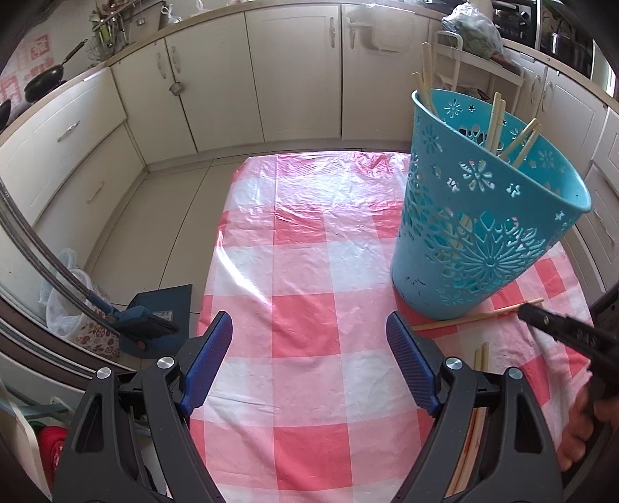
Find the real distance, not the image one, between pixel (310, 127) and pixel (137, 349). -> The actual distance between pixel (310, 127) and pixel (137, 349) is close to 111 cm.
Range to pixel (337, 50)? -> In this image, the depth of pixel (337, 50) is roughly 69 cm.
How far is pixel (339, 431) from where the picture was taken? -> Pixel (339, 431) is at a depth of 14 cm.
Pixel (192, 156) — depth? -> Measured from the camera, pixel (192, 156) is 110 cm away.
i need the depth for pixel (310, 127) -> The distance between the lens and pixel (310, 127) is 100 cm.
